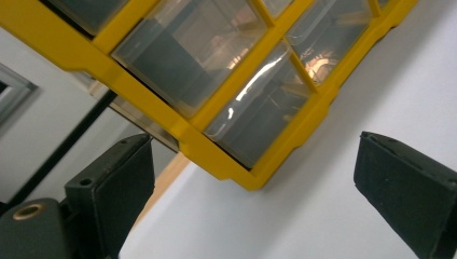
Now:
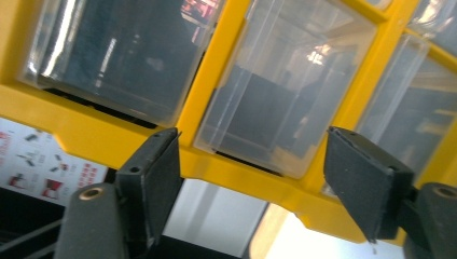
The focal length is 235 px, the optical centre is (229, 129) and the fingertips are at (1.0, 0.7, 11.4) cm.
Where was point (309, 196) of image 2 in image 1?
[194, 130]
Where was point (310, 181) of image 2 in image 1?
[196, 122]
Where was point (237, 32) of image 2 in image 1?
out of view
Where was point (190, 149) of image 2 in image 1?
[108, 56]
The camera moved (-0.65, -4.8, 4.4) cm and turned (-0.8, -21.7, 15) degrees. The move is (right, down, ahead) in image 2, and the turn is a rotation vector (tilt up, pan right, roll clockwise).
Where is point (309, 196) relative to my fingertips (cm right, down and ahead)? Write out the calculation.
Match in image 1: (194, 130)
Lens distortion: small
Corrected for the turn = (194, 130) rotated by (0.8, 21.7, -15) degrees = (284, 124)
Shift in y = 124 - 196 = -72 px
Pixels from centre = 124 - 129 = -5 px
Depth = (focal length * move down - pixels from centre * move ahead) / shift = (235 * (-4.8) - (-5) * 4.4) / (-72) = (-1128 - (-22)) / (-72) = -1106 / (-72) = 15.4 cm
Right of the camera = (x - centre x) * depth / focal length = (309 - 229) * 15.4 / 235 = 5.2 cm
Down from the camera = (y - centre y) * depth / focal length = (196 - 129) * 15.4 / 235 = 4.4 cm
From the fingertips = (right, down, depth) - fingertips = (5.2, 4.4, 15.4) - (1.0, 0.7, 11.4) = (4.2, 3.7, 4.0) cm
If I closed now, would that point be between the fingertips? no
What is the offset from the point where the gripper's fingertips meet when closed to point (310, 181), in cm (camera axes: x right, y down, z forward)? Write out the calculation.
Match in image 1: (196, 122)
Lens distortion: small
Corrected for the turn = (196, 122) rotated by (0.8, 21.7, -15) degrees = (284, 116)
Shift in y = 116 - 181 = -65 px
Pixels from centre = 116 - 129 = -13 px
Depth = (focal length * move down - pixels from centre * move ahead) / shift = (235 * (-4.8) - (-13) * 4.4) / (-65) = (-1128 - (-57.2)) / (-65) = -1070.8 / (-65) = 16.5 cm
Right of the camera = (x - centre x) * depth / focal length = (310 - 229) * 16.5 / 235 = 5.7 cm
Down from the camera = (y - centre y) * depth / focal length = (181 - 129) * 16.5 / 235 = 3.7 cm
From the fingertips = (right, down, depth) - fingertips = (5.7, 3.7, 16.5) - (1.0, 0.7, 11.4) = (4.7, 3.0, 5.1) cm
If I closed now, would that point be between the fingertips? no
